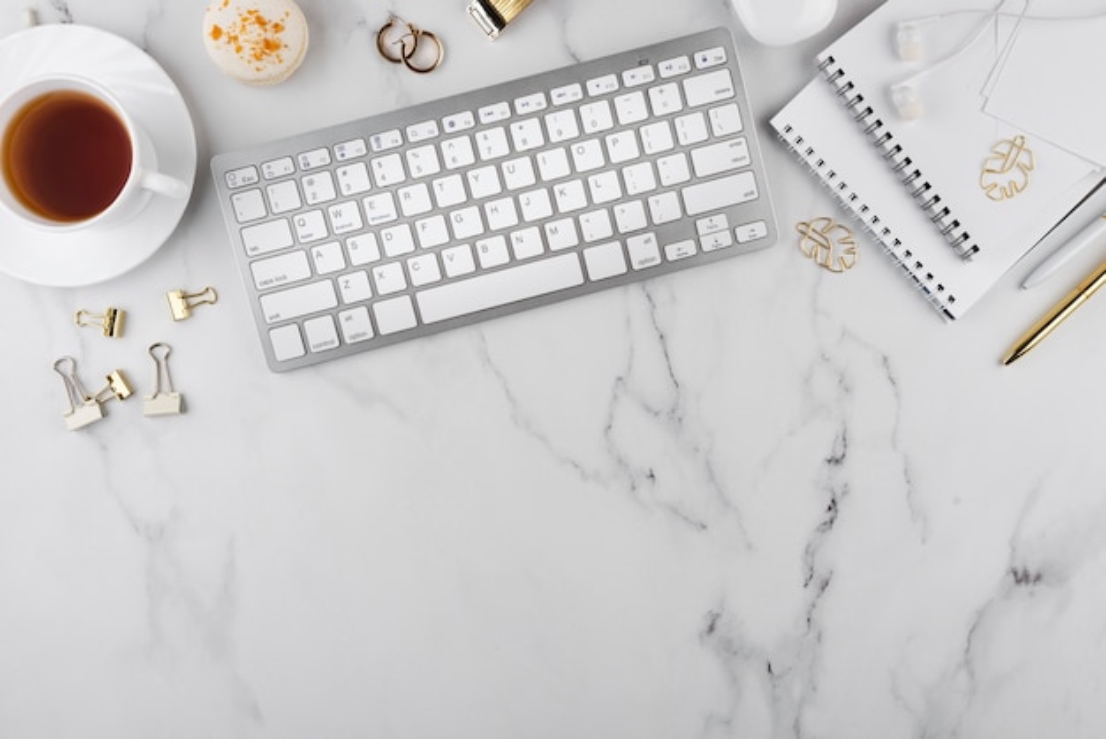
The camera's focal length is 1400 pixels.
[request] If I'm looking through this camera, how far away is the spacebar key at (x=500, y=289)?
[reply] Its depth is about 750 mm.
[request] How far away from the viewer does the gold binder clip at (x=161, y=386) sit?
[reply] That's 763 mm.
[request] Please report the distance between the lens and the notebook spiral binding at (x=900, y=159).
[reply] About 749 mm from the camera.
[request] In this picture, how far from the camera is the point at (x=831, y=177)?
[reply] It's roughly 757 mm from the lens.
[request] In this picture, how far from the camera is the white keyboard at (x=499, y=198)?
[reply] Around 747 mm.
[request] how far away is the spacebar key at (x=500, y=289) from the notebook spiral binding at (x=900, y=159)
[reply] Estimated: 224 mm.
[request] Where along the depth axis is the point at (x=537, y=419), counting from the camera?
[reply] Its depth is about 770 mm.
